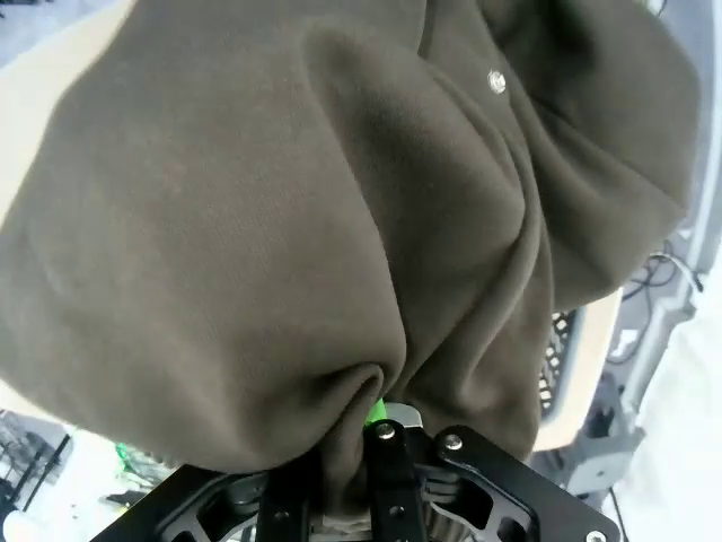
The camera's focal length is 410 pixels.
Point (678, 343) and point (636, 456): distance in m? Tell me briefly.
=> Roughly 0.64 m in a straight line.
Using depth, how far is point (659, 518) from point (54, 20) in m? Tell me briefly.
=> Roughly 2.34 m.
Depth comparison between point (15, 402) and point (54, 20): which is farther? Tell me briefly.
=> Point (15, 402) is further away.
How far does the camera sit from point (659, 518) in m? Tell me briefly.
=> Close to 1.24 m.
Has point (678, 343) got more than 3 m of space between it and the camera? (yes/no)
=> no
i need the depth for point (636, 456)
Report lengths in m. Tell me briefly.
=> Roughly 1.51 m.
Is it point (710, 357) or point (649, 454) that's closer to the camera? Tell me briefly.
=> Pretty sure it's point (710, 357).
